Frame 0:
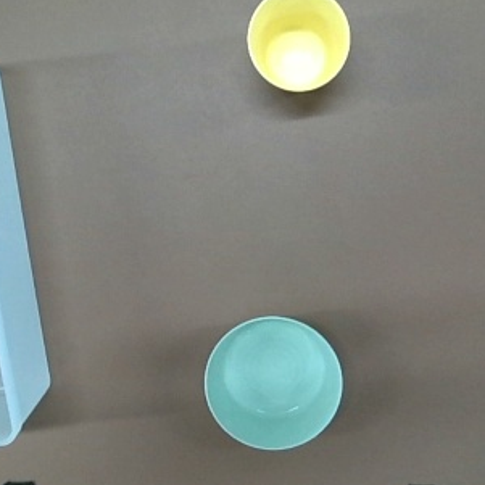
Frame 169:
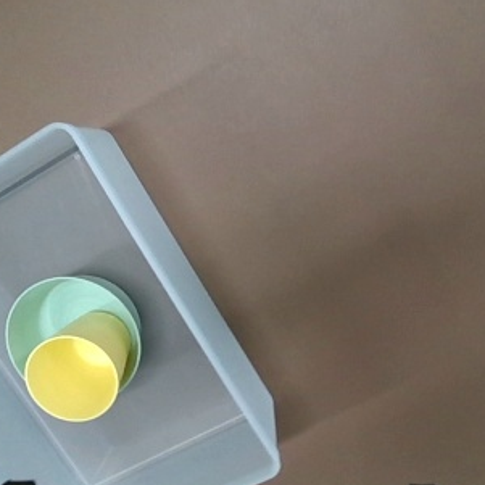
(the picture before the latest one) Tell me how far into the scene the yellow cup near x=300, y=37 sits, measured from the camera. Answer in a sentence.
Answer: The yellow cup near x=300, y=37 appears at a camera distance of 53.9 cm.
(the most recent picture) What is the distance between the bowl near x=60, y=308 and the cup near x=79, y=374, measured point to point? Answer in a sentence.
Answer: The direct distance between the bowl near x=60, y=308 and the cup near x=79, y=374 works out to 9.2 cm.
